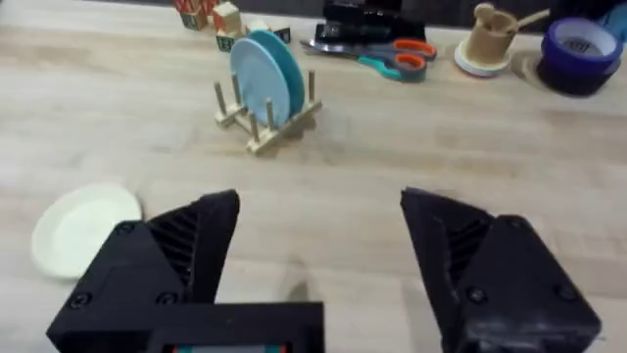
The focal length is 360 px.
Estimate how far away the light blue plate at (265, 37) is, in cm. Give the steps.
Real span: about 9.6 cm
Opposite edges: (262, 30), (302, 103)
Apparent span = sqrt((302 - 262)^2 + (103 - 30)^2) = 83 px
Depth = focal length * real span / apparent span = 360 * 9.6 / 83 = 41.6 cm
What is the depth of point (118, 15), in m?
0.63
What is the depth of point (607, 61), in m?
0.48
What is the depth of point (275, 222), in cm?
41.7
